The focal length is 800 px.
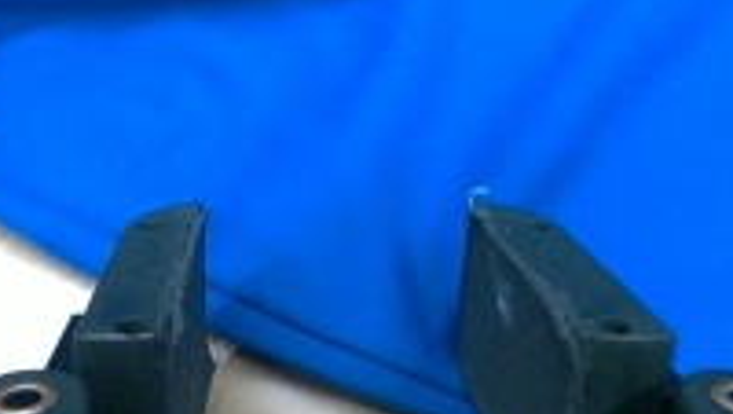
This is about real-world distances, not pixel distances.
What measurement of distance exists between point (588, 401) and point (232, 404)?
1.83 inches

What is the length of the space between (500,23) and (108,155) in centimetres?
7.1

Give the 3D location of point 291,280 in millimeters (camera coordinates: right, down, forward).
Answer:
(-10, 10, 105)

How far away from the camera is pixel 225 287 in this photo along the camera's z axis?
0.343 feet

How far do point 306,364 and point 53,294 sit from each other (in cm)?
3.7

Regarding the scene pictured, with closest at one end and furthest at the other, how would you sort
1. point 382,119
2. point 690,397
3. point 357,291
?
point 690,397
point 357,291
point 382,119

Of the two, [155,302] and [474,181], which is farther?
[474,181]

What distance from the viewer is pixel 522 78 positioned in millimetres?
135

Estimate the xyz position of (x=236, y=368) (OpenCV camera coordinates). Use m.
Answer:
(-0.016, 0.020, 0.097)

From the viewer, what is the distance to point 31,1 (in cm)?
14.8

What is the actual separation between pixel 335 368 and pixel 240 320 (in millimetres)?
16

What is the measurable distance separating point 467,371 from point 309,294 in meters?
0.022

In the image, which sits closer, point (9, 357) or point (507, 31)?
point (9, 357)

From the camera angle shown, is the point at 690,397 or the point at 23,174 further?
the point at 23,174

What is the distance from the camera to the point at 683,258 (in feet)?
0.375

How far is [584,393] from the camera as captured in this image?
7.3 cm

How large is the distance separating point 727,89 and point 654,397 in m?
0.078

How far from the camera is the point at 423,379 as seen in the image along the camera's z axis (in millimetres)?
98

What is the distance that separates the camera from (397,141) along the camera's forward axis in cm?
12.4

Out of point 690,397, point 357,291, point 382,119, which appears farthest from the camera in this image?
point 382,119

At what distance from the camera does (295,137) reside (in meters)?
0.126

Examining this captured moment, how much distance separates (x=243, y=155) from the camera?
0.124 m

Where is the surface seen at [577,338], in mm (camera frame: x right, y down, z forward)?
(18, 12, 73)
